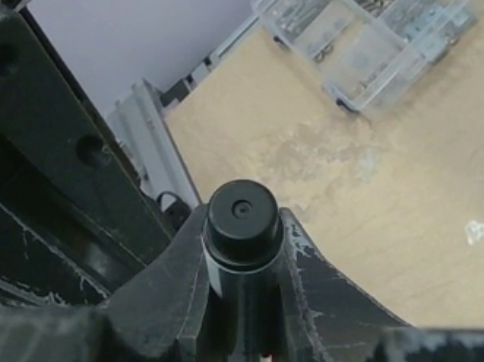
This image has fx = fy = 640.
<question>Estimate the black cap at (242, 210)'s real width, not how big it looks in the image. I need it in centimetres. Digits only.</question>
<answer>1.3</answer>
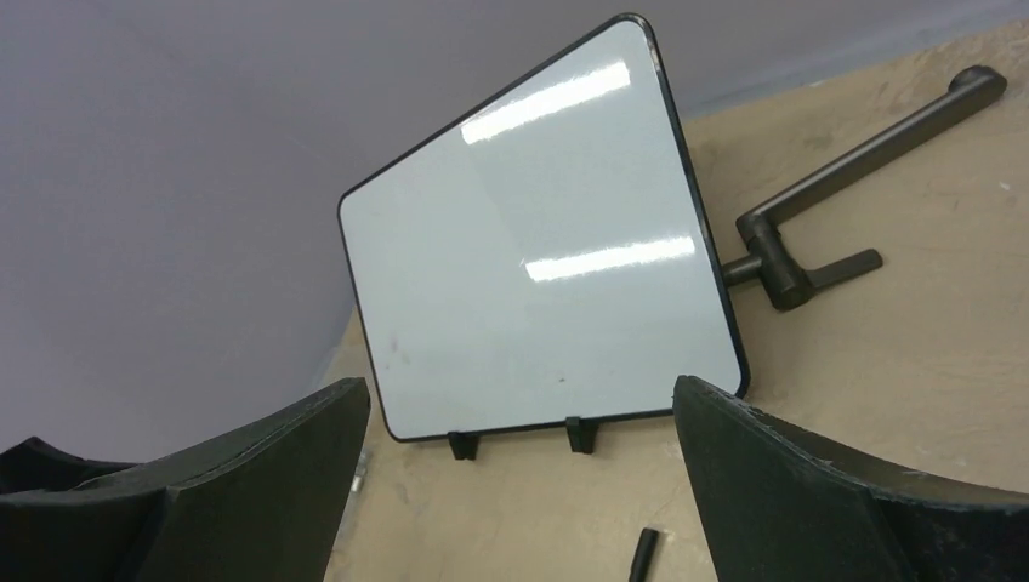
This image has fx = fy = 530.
<question>Estimate the whiteboard's real width, not how big it looks in the image. I need it in centimetres. Digits only.</question>
<answer>28.5</answer>
